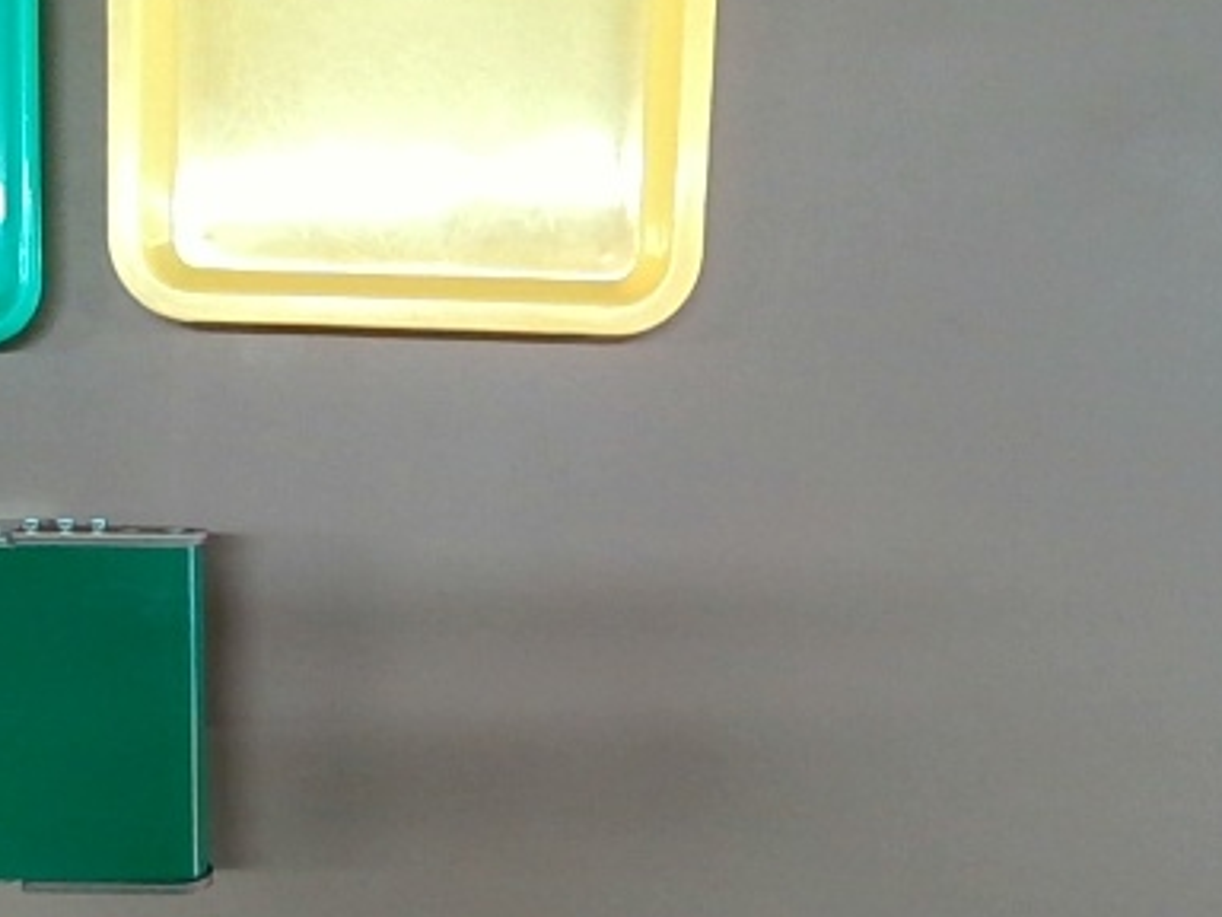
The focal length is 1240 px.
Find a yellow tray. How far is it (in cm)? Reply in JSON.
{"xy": [412, 1], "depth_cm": 55.8}
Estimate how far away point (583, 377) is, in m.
0.581
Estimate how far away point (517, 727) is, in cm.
60.2
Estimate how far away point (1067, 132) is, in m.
0.565
